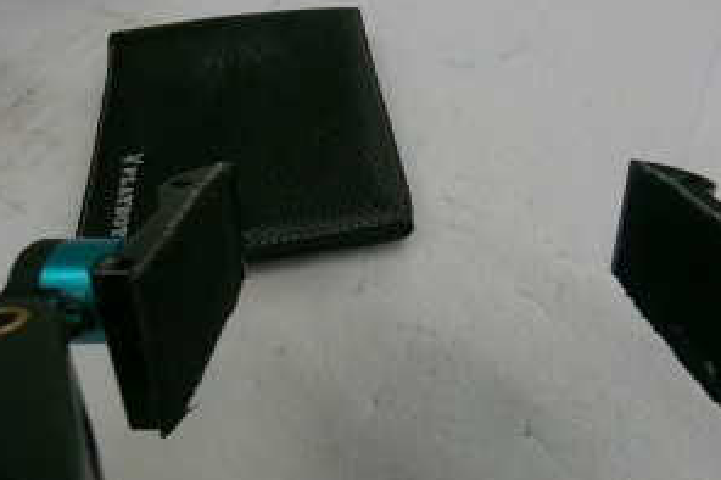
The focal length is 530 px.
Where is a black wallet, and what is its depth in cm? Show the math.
Location: (244, 88)
Endpoints: (94, 155), (387, 122)
Apparent span = sqrt((387 - 94)**2 + (155 - 122)**2) = 295 px
Physical span ~ 9.2 cm
Distance from the camera = focal length * physical span / apparent span = 530 * 9.2 / 295 = 16.5 cm
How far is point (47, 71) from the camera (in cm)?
21.4
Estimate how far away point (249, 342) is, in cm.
14.3
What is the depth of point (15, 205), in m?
0.171
